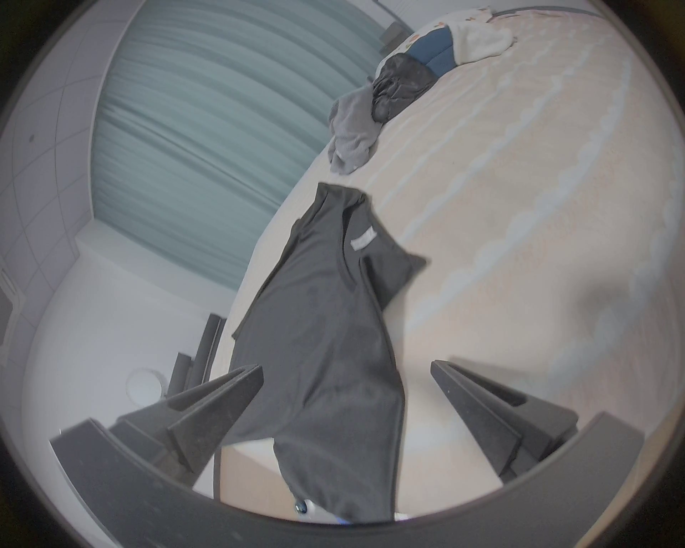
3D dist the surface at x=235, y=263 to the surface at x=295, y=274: 2.281 m
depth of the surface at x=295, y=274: 0.341 m
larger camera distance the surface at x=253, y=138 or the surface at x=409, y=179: The surface at x=253, y=138
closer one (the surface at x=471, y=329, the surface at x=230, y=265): The surface at x=471, y=329
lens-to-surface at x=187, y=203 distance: 1.493 m
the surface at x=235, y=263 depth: 2.209 m
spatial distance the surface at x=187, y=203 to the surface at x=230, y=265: 0.980 m
